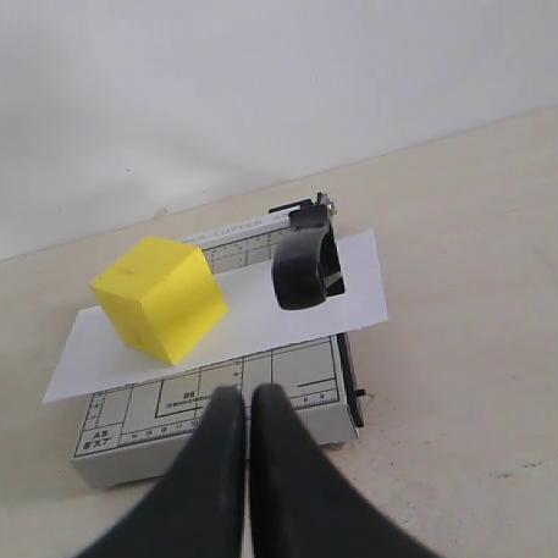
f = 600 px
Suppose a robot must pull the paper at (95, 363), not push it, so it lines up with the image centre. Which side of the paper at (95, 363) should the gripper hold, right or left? right
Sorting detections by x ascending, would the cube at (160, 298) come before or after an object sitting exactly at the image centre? before
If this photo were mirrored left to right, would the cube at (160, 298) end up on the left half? no
